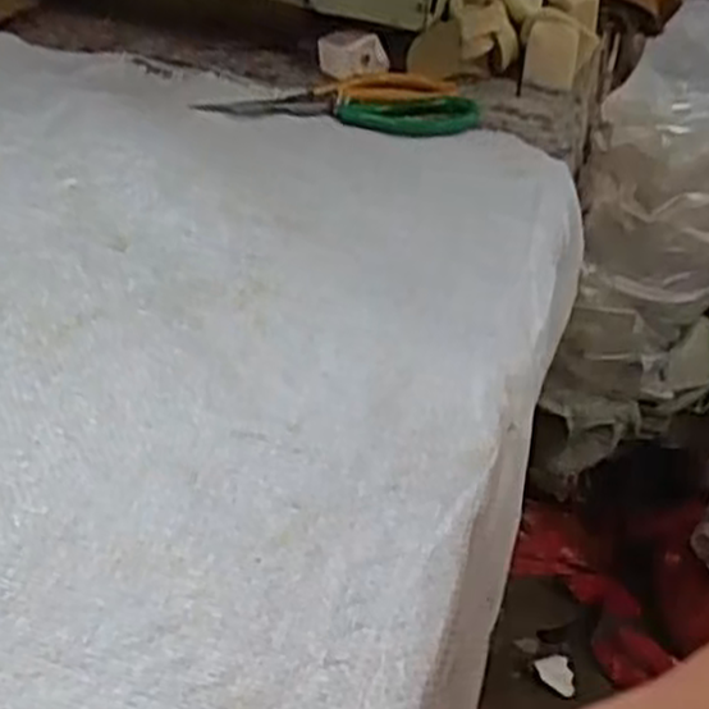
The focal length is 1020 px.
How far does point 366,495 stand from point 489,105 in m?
0.44

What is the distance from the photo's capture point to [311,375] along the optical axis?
46.9 centimetres

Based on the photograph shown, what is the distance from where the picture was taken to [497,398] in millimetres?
475

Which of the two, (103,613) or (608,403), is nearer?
(103,613)

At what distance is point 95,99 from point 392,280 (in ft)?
0.92

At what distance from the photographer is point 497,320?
524 mm

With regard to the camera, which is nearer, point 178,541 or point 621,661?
point 178,541

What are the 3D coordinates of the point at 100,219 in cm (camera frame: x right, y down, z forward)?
(-14.1, -7.4, 57.1)

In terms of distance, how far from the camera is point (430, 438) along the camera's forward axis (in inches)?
17.32

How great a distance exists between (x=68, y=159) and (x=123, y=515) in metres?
0.32

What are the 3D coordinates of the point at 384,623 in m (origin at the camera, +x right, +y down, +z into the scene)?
(0.010, 0.094, 0.351)

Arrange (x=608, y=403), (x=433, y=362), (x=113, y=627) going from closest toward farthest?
(x=113, y=627)
(x=433, y=362)
(x=608, y=403)

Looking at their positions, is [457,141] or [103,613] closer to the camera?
[103,613]

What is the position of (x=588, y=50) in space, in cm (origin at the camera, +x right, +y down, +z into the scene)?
(18.6, -24.1, 84.1)

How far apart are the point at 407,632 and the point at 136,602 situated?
95 millimetres

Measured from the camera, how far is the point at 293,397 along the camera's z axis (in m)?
0.45

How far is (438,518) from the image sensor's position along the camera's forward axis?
397 millimetres

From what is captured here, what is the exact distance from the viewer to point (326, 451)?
1.398 ft

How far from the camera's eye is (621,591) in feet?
4.36

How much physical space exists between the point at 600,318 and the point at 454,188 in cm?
60.7

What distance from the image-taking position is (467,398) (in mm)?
471

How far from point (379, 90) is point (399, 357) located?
33.2 centimetres

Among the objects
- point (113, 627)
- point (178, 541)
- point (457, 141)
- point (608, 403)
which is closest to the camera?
point (113, 627)
